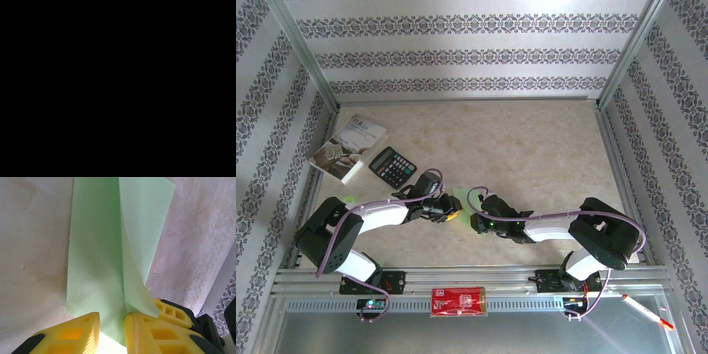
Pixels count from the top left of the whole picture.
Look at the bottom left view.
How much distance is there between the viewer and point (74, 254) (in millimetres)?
89

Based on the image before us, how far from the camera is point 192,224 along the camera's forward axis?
195mm

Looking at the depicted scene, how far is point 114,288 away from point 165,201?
3.65 inches

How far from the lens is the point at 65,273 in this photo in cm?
9.0

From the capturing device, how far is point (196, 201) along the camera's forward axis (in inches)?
6.97

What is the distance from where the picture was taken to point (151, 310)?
12.0 centimetres

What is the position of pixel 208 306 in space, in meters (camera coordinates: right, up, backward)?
(0.395, -0.170, -0.608)

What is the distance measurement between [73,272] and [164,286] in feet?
0.51

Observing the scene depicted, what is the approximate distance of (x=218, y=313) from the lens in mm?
587

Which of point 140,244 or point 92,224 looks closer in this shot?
point 92,224

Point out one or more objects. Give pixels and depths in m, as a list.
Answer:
- sheet (96,250): 0.100 m

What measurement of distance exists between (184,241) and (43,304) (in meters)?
0.19

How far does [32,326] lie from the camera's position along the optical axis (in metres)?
0.09

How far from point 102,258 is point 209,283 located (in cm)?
49.2

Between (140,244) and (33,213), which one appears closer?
(33,213)

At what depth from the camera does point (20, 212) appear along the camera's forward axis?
6.3 centimetres

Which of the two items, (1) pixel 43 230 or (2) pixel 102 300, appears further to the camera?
(2) pixel 102 300

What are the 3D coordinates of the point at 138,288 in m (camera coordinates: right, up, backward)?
(0.020, -0.019, -0.124)
